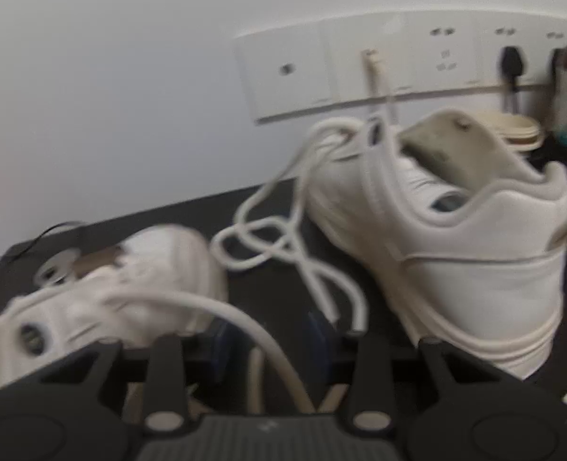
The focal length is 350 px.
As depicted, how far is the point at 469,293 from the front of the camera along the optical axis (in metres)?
0.121

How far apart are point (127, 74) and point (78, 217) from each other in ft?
0.659

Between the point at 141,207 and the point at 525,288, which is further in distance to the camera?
the point at 141,207

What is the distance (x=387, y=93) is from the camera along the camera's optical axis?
1.138 feet

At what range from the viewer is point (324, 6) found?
302 mm

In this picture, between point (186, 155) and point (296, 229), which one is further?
point (186, 155)

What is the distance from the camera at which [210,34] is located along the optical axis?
0.311 metres

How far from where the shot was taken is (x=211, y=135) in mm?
369

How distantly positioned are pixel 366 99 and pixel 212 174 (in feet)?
0.633

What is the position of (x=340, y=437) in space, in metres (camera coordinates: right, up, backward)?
(0.010, -0.034, -0.050)

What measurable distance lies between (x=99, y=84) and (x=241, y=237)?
9.49 inches

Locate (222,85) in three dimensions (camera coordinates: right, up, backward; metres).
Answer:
(-0.063, 0.153, -0.341)

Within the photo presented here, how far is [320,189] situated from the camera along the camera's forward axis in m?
0.254

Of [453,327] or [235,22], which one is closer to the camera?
[453,327]

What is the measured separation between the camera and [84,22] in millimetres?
284

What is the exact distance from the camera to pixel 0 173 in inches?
14.15

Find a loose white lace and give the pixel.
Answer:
(245,324)

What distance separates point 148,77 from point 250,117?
12.1 cm
